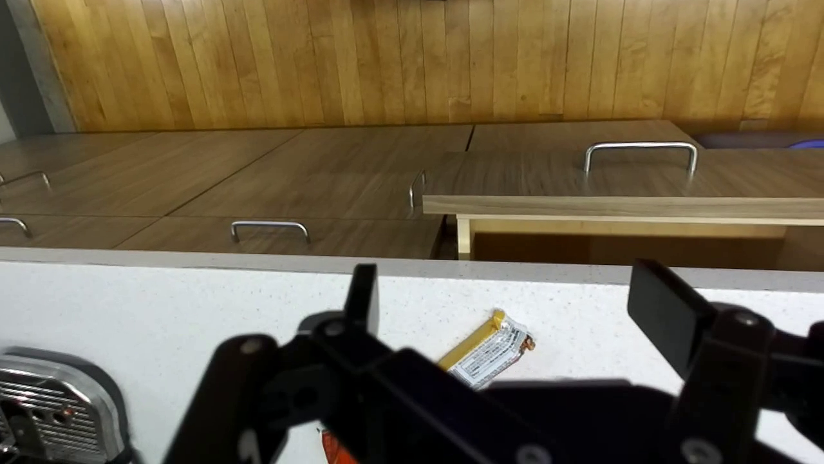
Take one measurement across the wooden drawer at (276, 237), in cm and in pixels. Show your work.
Physical size ≈ 42.5 cm
Endpoints: (134, 236), (438, 239)
Apparent size = √((438 − 134)² + (239 − 236)²) = 304 px
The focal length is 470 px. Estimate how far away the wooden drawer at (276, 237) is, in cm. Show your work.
Depth = focal length × physical size ÷ apparent size = 470 × 42.5 ÷ 304 = 65.7 cm
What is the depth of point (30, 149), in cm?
122.8
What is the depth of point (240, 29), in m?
1.24
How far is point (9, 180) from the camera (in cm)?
97.1
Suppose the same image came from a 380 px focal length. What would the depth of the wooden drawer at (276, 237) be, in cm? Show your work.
Depth = focal length × physical size ÷ apparent size = 380 × 42.5 ÷ 304 = 53.1 cm
